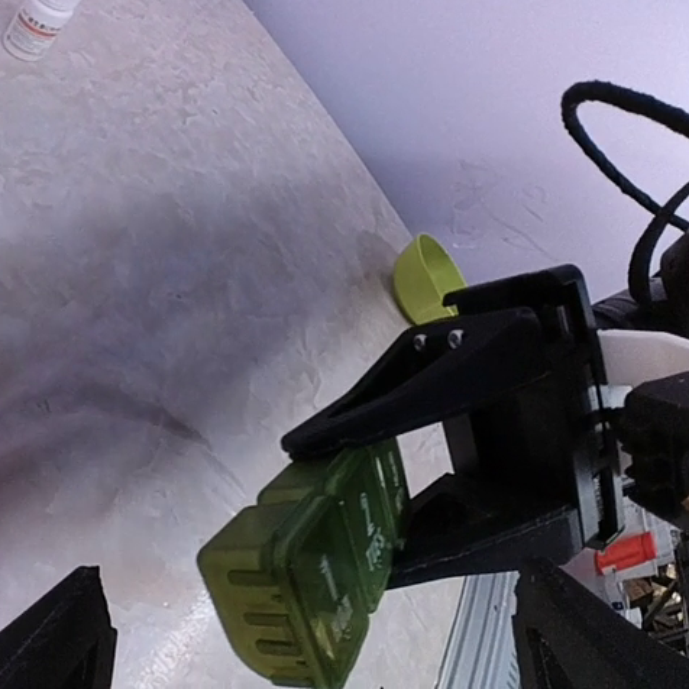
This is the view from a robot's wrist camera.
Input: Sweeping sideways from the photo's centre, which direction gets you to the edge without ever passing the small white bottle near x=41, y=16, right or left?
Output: right
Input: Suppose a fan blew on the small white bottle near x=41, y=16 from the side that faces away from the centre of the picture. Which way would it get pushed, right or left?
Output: right
